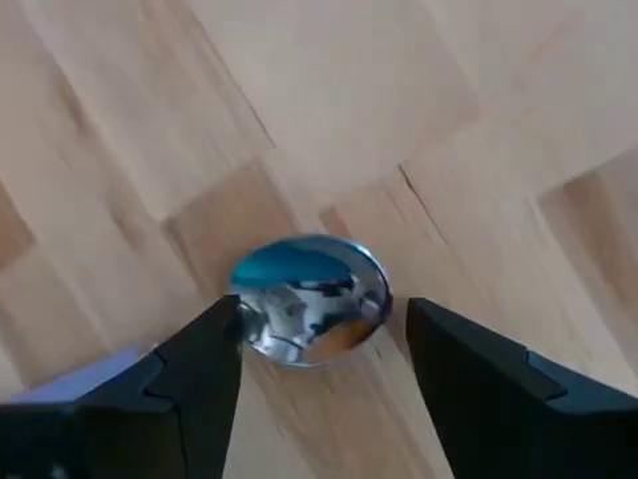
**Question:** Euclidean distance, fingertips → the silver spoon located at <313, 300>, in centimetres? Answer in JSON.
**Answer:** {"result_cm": 0.7}

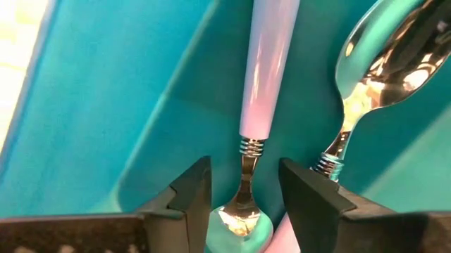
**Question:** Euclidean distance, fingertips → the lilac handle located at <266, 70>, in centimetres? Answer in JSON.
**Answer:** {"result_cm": 4.5}

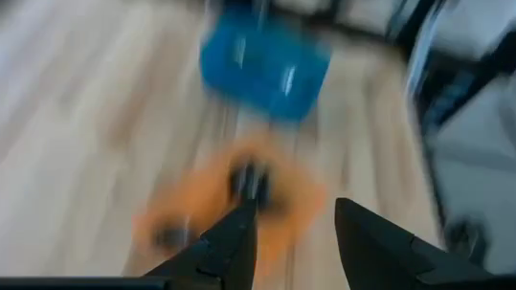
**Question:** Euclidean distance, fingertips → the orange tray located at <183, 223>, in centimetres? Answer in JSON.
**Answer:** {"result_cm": 28.2}

